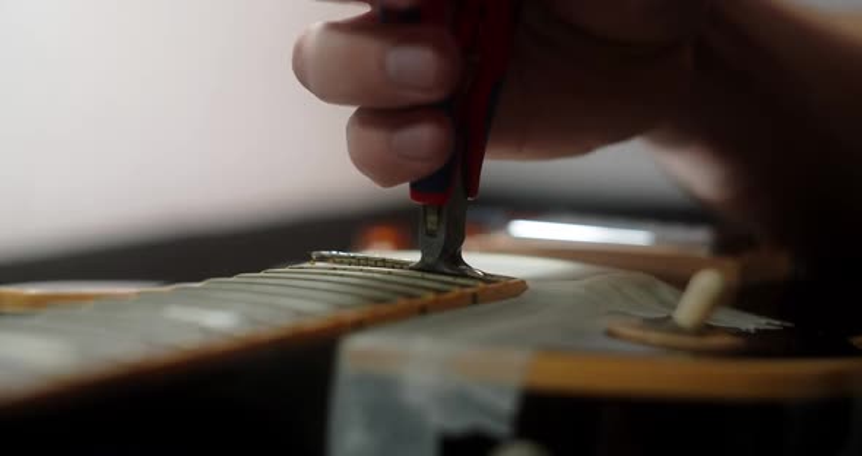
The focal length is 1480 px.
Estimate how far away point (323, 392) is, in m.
0.296
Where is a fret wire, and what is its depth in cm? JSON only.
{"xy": [368, 278], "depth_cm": 35.8}
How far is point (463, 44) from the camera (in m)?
0.380
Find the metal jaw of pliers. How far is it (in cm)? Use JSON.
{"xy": [446, 236], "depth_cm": 37.8}
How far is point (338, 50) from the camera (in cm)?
41.3
